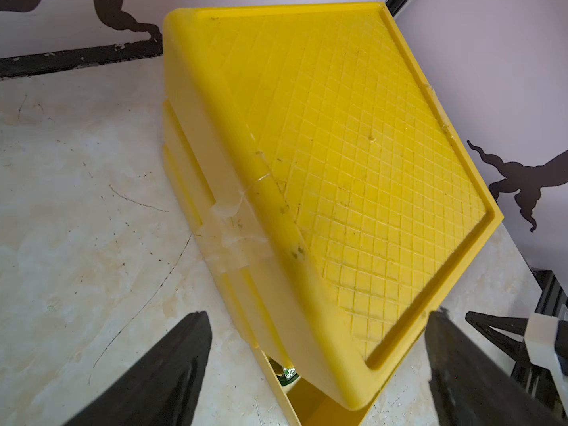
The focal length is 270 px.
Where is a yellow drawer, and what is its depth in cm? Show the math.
Location: (338, 205)
Opposite edges: (223, 8), (410, 345)
Span in pixels = sqrt((410 - 223)^2 + (345 - 8)^2) = 385 px
Actual span ≈ 19.8 cm
Distance = focal length * actual span / span in pixels = 270 * 19.8 / 385 = 13.9 cm
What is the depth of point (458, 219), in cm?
19.3
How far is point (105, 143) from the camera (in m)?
0.292
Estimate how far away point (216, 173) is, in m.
0.153
